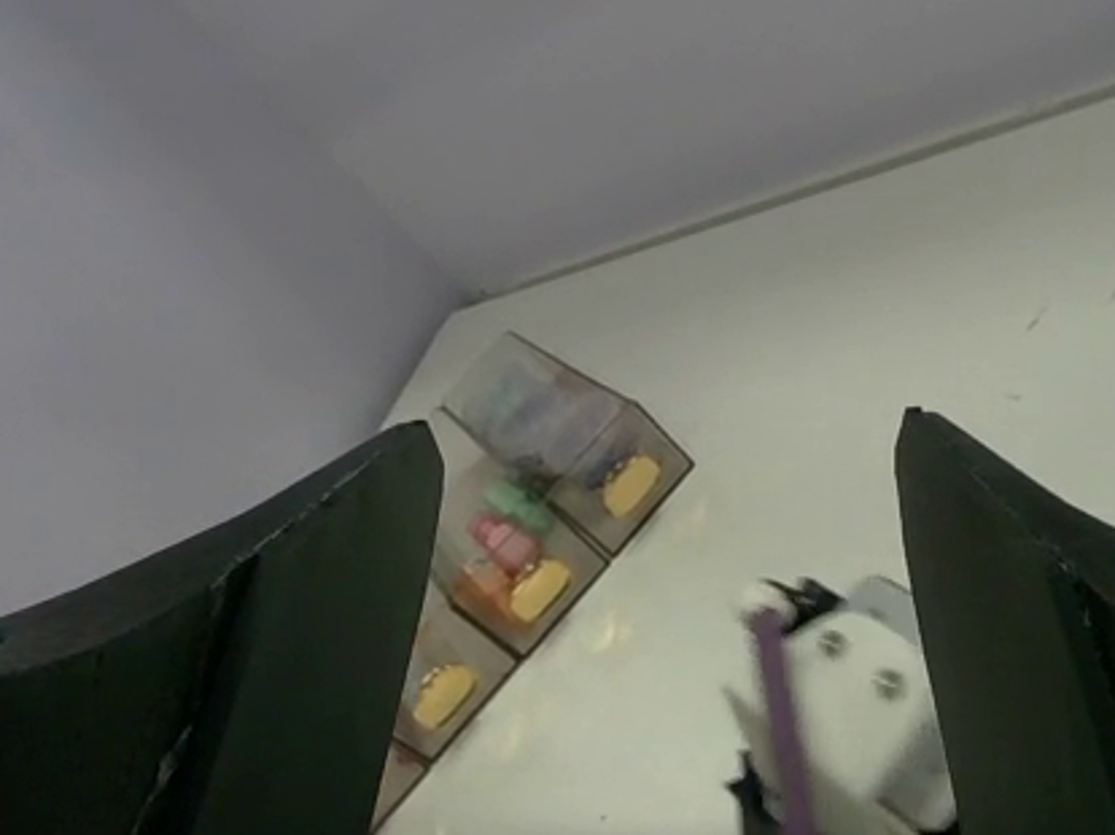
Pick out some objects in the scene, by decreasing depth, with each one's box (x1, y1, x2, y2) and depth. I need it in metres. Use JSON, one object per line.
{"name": "green object", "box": [485, 479, 555, 533], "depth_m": 0.751}
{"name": "red object", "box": [469, 512, 541, 576], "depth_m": 0.712}
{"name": "clear plastic box", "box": [431, 436, 603, 655], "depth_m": 0.689}
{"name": "clear plastic box", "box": [444, 334, 692, 555], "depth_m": 0.668}
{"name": "yellow object", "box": [601, 455, 663, 517], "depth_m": 0.639}
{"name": "yellow object", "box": [509, 558, 571, 622], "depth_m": 0.615}
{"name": "clear plastic box", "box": [393, 590, 514, 760], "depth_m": 0.603}
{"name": "yellow object", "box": [412, 663, 477, 730], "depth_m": 0.596}

